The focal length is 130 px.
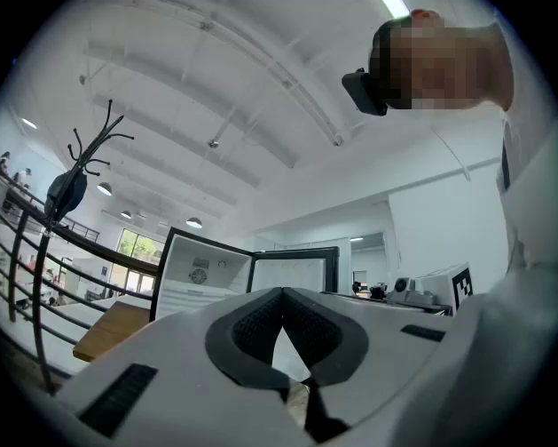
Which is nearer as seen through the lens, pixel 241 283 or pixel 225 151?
pixel 241 283

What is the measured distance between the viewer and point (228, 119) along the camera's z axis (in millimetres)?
2638

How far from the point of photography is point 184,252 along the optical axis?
0.770 m

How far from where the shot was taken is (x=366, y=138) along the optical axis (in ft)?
8.406

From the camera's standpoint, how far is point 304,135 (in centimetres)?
307.7

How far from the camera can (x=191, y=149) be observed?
10.905 ft

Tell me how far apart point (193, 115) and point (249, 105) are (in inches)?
58.36

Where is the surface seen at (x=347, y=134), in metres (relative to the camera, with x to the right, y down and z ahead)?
(1.678, -2.204, 2.749)

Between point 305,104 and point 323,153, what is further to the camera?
point 323,153

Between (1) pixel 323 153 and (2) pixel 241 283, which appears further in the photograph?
(1) pixel 323 153

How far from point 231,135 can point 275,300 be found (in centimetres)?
415.3

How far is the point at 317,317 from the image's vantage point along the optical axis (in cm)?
6.6

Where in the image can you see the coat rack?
(83, 161)

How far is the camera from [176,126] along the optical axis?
8.981ft

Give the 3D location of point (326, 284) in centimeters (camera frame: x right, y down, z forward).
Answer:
(21.1, 27.2, 54.3)

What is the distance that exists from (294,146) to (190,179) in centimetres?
401.1

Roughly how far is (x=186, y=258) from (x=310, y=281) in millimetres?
784

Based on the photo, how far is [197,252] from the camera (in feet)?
2.613

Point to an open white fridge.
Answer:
(205,283)
